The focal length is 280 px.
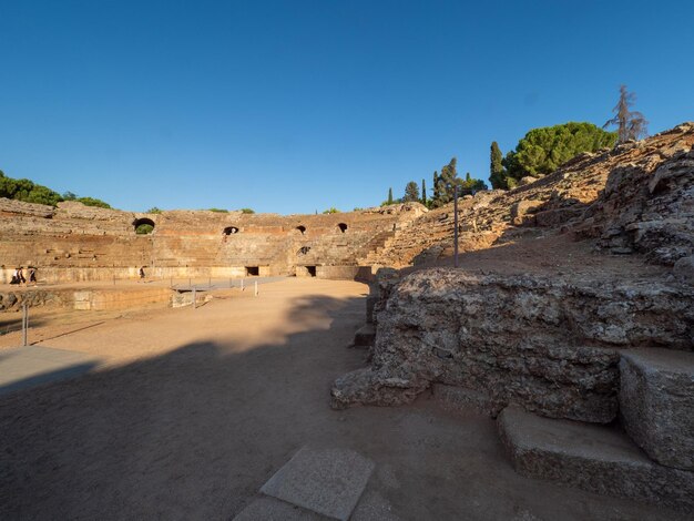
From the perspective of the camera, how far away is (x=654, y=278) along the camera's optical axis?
278 centimetres

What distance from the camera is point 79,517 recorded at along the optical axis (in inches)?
79.9

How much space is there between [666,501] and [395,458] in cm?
179

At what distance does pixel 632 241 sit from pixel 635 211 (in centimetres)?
167

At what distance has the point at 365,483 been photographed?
7.07ft

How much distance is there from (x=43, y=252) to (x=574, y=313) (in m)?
29.6

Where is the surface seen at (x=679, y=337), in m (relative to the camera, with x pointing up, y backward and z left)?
(-0.62, -2.28, -2.68)

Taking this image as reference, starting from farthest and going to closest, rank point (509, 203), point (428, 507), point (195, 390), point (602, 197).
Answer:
point (509, 203) → point (602, 197) → point (195, 390) → point (428, 507)

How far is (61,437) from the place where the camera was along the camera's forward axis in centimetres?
294

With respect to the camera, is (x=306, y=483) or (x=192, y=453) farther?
(x=192, y=453)

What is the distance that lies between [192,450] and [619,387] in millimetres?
3798

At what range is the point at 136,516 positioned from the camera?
2012mm

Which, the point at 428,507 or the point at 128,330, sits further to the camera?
the point at 128,330

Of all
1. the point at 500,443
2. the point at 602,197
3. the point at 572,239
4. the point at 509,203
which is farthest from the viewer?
the point at 509,203

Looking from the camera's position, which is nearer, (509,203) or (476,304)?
(476,304)

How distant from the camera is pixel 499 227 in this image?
1155cm

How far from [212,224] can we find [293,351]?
28.6 m

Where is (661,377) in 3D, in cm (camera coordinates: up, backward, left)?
(-79, -190, -211)

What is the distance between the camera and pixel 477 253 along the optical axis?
26.1 ft

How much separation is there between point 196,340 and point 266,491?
200 inches

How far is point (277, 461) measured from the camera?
252cm

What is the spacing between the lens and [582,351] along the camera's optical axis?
2473 millimetres

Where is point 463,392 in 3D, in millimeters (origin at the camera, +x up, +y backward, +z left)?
(-1402, -2996, -1238)
